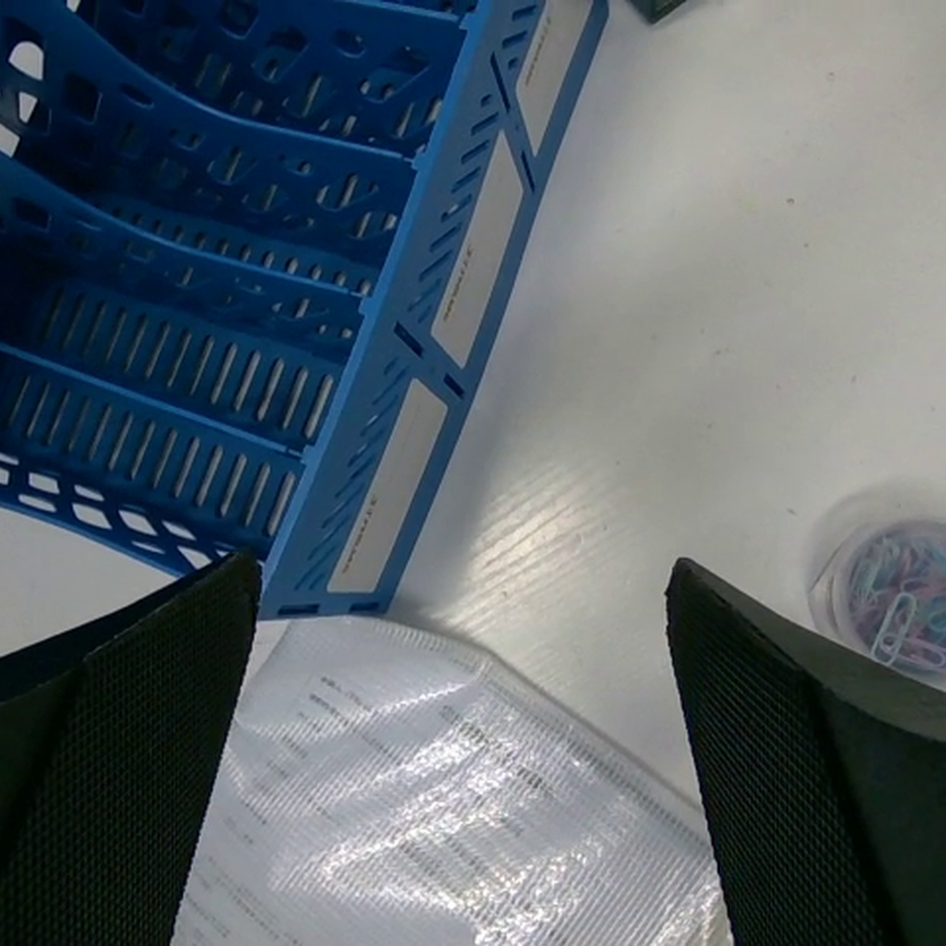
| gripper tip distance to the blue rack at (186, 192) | 31.1 centimetres |
